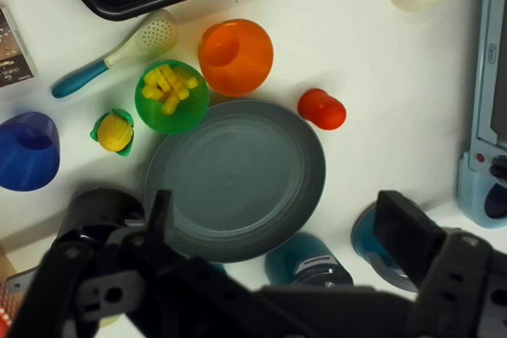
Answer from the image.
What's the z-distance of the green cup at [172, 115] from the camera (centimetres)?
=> Maybe 42.9 centimetres.
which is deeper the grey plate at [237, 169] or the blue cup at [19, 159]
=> The grey plate, I'd say.
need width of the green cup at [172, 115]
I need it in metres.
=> Something like 0.079 metres.
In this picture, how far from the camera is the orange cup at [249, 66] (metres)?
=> About 0.430 metres from the camera.
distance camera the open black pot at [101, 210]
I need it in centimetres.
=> The depth is 44.2 centimetres.
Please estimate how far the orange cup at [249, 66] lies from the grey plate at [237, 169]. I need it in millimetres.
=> About 155 millimetres.
